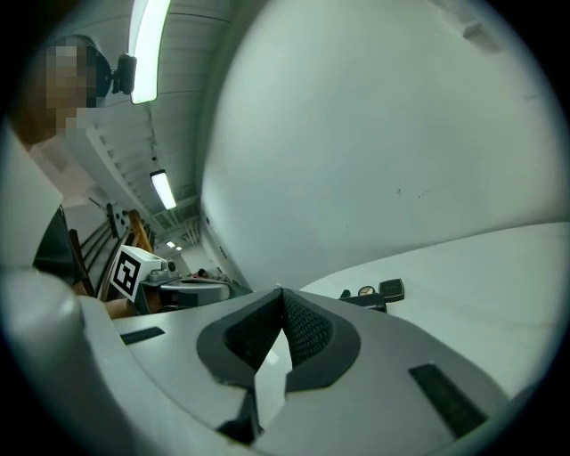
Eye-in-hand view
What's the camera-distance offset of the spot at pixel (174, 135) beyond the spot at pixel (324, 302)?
1.116 metres.
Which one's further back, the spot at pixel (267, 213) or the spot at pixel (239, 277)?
The spot at pixel (239, 277).
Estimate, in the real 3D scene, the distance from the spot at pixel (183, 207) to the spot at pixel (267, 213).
2.972 metres.
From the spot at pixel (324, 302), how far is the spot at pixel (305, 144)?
0.600 metres.
